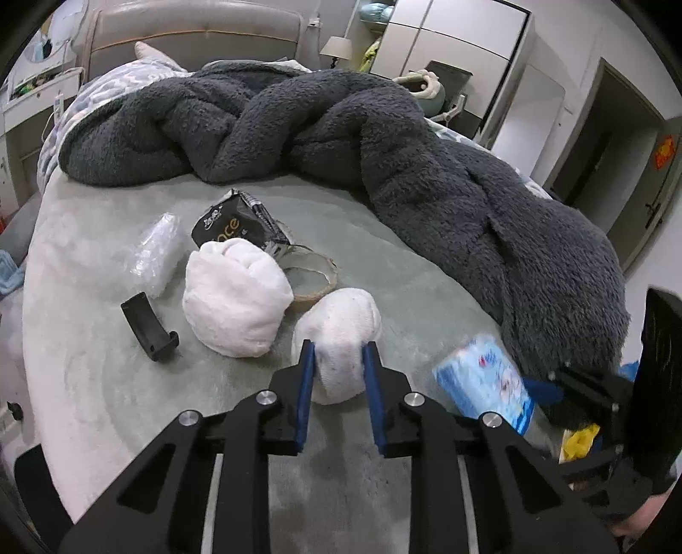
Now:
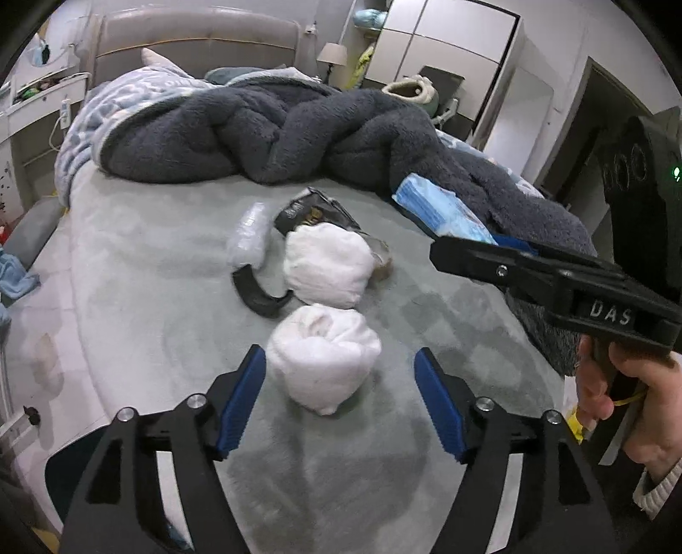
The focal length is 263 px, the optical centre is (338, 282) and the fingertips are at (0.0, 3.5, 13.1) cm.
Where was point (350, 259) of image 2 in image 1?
[247, 296]
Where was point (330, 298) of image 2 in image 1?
[227, 345]
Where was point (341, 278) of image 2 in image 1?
[233, 322]
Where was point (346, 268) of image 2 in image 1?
[241, 308]
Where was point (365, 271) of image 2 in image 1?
[267, 314]
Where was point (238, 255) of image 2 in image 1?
[134, 280]
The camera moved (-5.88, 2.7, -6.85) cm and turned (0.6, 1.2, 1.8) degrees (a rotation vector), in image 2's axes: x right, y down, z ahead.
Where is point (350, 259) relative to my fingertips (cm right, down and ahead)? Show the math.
Match in image 1: (247, 296)
Lens distortion: small
Corrected for the turn = (247, 296) rotated by (-0.6, -1.2, -1.8) degrees = (241, 302)
Shift in x = 241 - 350 = -109 px
Pixels from centre = 241 - 338 = -97 px
Depth = (focal length × move right - pixels from centre × move ahead) / shift = (263 × (-5.88) - (-97) × (-6.85)) / (-109) = (-1546.44 - 664.45) / (-109) = -2210.89 / (-109) = 20.3 cm
Right of the camera = (x - centre x) × depth / focal length = (350 - 338) × 20.3 / 263 = 0.9 cm
Down from the camera = (y - centre y) × depth / focal length = (259 - 282) × 20.3 / 263 = -1.8 cm
From the fingertips = (right, down, depth) - fingertips = (0.9, -1.8, 20.3) - (0.0, 3.5, 13.1) = (0.9, -5.3, 7.2) cm
Would the fingertips close on that exact spot? no
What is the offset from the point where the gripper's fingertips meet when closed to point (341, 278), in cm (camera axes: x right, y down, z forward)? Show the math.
Match in image 1: (233, 322)
Lens distortion: small
Corrected for the turn = (233, 322) rotated by (-0.6, -1.2, -1.8) degrees = (228, 329)
Shift in x = 228 - 341 = -113 px
Pixels from centre = 228 - 338 = -110 px
Depth = (focal length × move right - pixels from centre × move ahead) / shift = (263 × (-5.88) - (-110) × (-6.85)) / (-113) = (-1546.44 - 753.5) / (-113) = -2299.94 / (-113) = 20.4 cm
Right of the camera = (x - centre x) × depth / focal length = (341 - 338) × 20.4 / 263 = 0.2 cm
Down from the camera = (y - centre y) × depth / focal length = (278 - 282) × 20.4 / 263 = -0.3 cm
From the fingertips = (right, down, depth) - fingertips = (0.2, -0.3, 20.4) - (0.0, 3.5, 13.1) = (0.2, -3.8, 7.3) cm
Would the fingertips close on that exact spot? no
